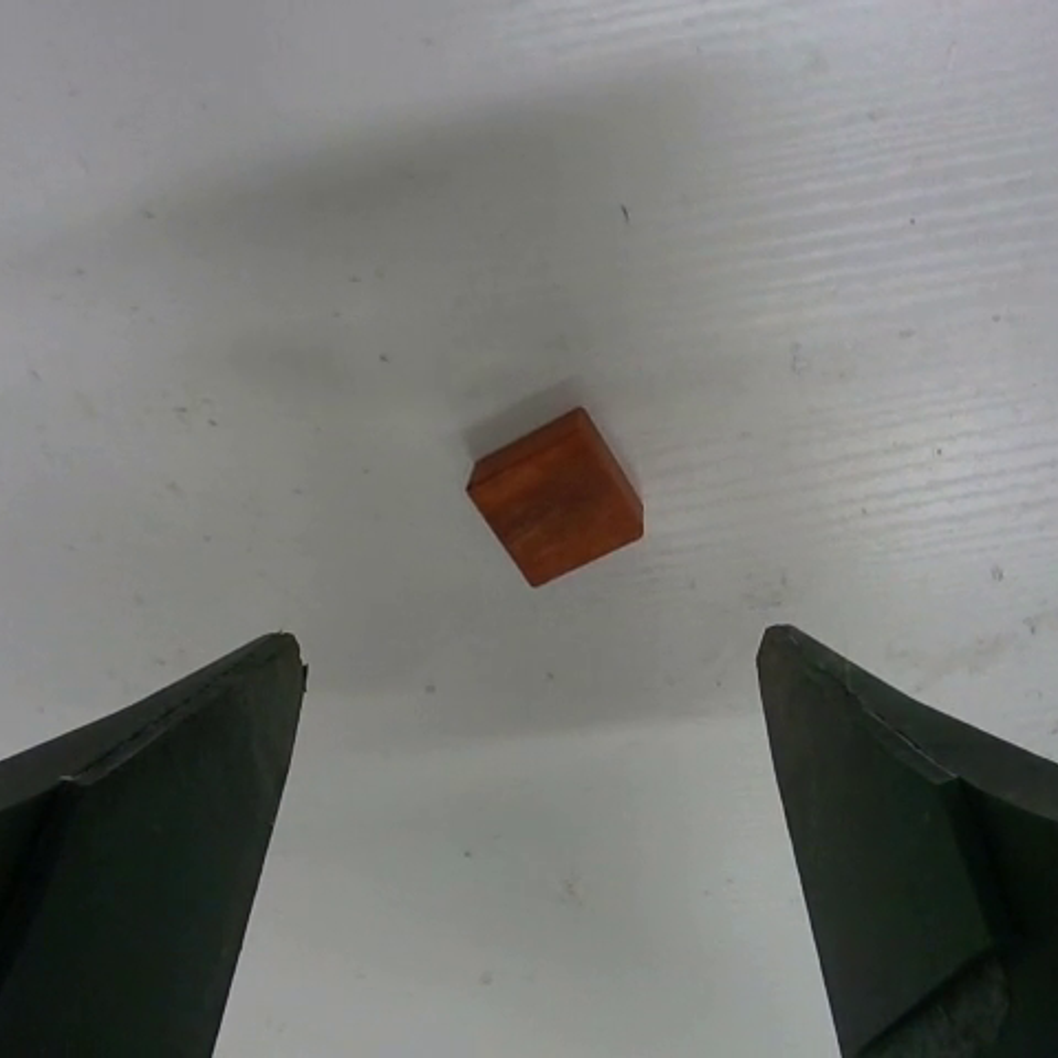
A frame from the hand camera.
<question>the table cube at (556, 497), width
1) 3.1cm 2) 6.0cm</question>
<answer>1</answer>
<question>For this image, determine the depth of the table cube at (556, 497).
1) 9.1cm 2) 39.4cm 3) 18.9cm 4) 82.0cm</question>
<answer>3</answer>
